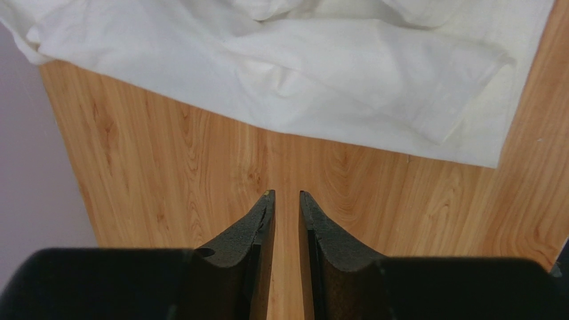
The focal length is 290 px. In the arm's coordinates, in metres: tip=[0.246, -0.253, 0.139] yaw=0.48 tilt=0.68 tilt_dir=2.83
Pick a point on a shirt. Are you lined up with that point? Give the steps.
Shirt: pixel (334, 67)
Spot straight below the gripper: (361, 134)
Gap right in the picture ≈ -0.029 m
Gap up in the picture ≈ 0.055 m
Picture right, in the arm's axes = (cos(yaw), sin(yaw)) = (cos(0.48), sin(0.48)) = (0.887, 0.462)
Picture up, in the arm's axes = (-sin(yaw), cos(yaw)) = (-0.462, 0.887)
Move = gap right × picture right + gap up × picture up = -0.029 × (0.887, 0.462) + 0.055 × (-0.462, 0.887) = (-0.051, 0.035) m
New position = tip + move = (0.246, -0.253) + (-0.051, 0.035) = (0.195, -0.218) m
Distance to move = √((-0.051)² + 0.035²) = 0.062 m
Lined up (within 0.02 m)? 0.062 ≥ 0.02, so no
